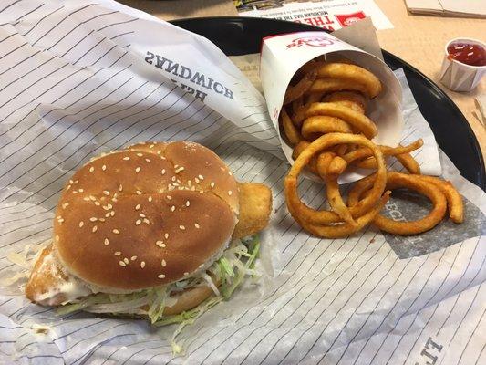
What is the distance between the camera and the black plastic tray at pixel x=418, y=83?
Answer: 0.527 meters
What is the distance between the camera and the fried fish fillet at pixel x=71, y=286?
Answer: 0.409 meters
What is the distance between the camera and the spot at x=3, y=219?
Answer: 0.439 meters
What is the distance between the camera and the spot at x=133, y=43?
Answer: 0.447 meters
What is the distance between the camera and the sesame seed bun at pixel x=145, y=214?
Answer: 0.411 meters
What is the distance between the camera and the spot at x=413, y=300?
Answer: 0.406 meters
